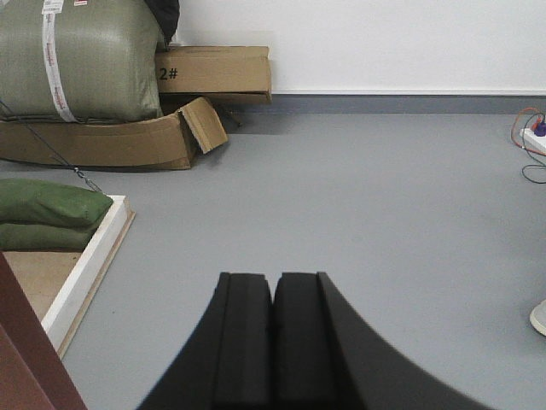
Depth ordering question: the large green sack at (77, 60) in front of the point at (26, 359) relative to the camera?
No
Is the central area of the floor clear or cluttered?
Clear of objects
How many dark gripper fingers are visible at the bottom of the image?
Two dark gripper fingers are visible.
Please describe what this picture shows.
The picture shows a grey floor with a dark two-part gripper at the bottom, cardboard and green sack-like items to the left, a pale wall behind, and some wires at the right edge.
